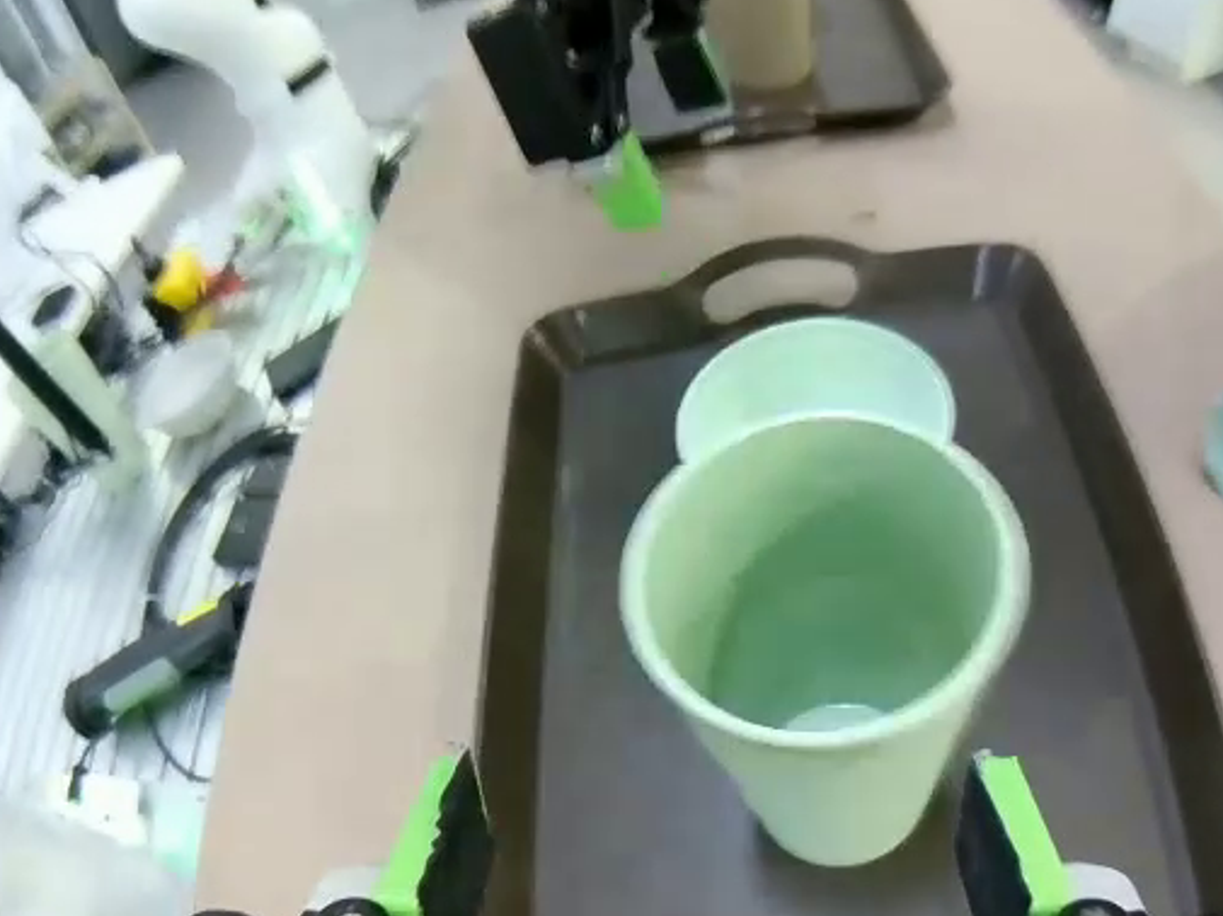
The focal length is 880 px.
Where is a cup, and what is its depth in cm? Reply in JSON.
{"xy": [810, 364], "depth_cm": 38.4}
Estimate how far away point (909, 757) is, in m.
0.184
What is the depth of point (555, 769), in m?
0.342
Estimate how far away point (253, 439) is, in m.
0.701
